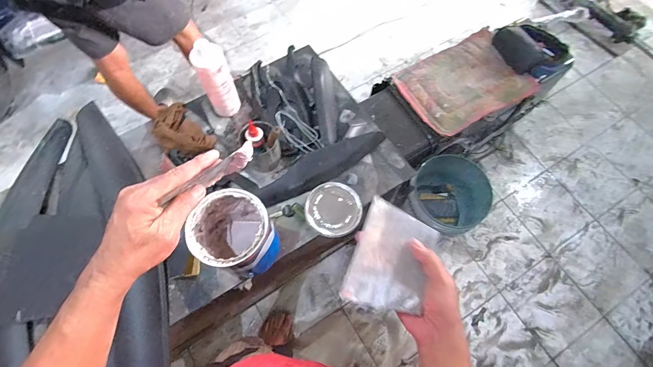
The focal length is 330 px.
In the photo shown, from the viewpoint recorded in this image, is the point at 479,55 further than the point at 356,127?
Yes

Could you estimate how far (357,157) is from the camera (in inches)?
38.93

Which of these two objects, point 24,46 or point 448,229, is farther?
point 24,46

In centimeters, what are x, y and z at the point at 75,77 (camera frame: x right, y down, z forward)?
(-152.4, -64.7, 202.6)

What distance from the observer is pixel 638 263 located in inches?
71.82

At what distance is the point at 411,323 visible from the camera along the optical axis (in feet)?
1.420

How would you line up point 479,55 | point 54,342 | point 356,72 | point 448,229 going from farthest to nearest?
point 356,72, point 479,55, point 448,229, point 54,342

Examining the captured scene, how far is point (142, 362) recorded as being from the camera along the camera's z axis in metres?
0.787

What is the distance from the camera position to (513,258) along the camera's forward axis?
5.500 feet

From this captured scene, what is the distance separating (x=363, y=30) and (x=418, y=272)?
2287 mm

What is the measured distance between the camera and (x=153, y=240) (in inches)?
13.00

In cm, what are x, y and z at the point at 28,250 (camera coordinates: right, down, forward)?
(-79.1, 17.8, 88.6)

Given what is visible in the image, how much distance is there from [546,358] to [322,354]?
101.5 cm

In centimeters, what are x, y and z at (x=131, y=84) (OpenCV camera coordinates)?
(-82.8, -42.0, 141.5)

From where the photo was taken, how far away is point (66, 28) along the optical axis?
1.151 meters

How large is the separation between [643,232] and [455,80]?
1658 mm

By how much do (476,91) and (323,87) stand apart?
79.7 cm

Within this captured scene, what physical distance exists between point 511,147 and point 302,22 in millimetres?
1590

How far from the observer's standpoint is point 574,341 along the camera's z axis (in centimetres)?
157.3

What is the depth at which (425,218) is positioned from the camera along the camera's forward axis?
138.0cm

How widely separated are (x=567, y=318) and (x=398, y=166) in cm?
134.3

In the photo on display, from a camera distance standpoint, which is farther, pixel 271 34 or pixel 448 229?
pixel 271 34

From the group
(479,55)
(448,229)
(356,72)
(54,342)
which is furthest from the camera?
(356,72)
